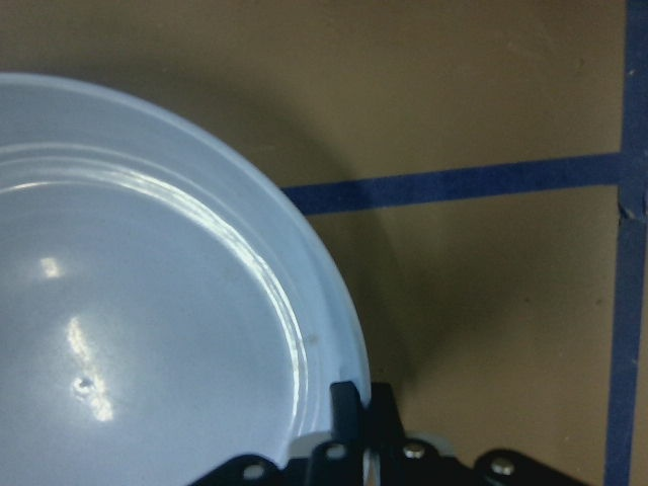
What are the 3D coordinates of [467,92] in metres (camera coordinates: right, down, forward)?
(0.043, -0.046, 0.144)

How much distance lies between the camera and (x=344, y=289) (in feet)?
0.479

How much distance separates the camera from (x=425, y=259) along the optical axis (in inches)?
6.18

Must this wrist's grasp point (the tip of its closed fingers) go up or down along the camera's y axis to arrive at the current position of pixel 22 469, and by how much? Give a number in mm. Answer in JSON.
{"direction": "down", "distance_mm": 26}

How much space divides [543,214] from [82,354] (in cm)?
16.5

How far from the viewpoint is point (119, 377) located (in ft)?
0.551

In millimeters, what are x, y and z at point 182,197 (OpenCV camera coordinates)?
(-46, -15, 152)

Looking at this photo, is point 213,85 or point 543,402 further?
point 543,402

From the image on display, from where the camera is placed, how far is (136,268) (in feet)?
0.522

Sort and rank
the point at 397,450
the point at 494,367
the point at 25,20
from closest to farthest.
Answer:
the point at 397,450, the point at 25,20, the point at 494,367

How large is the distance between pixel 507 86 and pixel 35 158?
0.148 m

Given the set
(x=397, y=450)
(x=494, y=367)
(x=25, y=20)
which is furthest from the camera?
(x=494, y=367)

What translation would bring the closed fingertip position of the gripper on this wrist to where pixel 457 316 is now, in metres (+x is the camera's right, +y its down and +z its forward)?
(0.033, -0.032, 0.002)

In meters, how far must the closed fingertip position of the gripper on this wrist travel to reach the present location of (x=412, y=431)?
0.026

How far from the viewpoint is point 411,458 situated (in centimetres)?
11.0

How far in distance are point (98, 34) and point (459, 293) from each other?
139 millimetres

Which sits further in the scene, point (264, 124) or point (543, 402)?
point (543, 402)

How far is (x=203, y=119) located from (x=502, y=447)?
0.157 m

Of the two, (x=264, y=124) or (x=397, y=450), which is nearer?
(x=397, y=450)

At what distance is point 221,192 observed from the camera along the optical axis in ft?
0.486

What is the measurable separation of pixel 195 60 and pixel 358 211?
0.068 m

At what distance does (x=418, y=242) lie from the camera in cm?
15.5

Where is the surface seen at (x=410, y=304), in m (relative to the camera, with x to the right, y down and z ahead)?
(0.029, 0.021, 0.161)

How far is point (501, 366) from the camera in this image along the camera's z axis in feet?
0.547

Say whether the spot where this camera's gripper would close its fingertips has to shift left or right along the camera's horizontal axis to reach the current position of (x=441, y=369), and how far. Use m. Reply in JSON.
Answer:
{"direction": "right", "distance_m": 0.029}

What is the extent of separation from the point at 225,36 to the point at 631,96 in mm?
125

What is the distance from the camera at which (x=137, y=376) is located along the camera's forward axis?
168mm
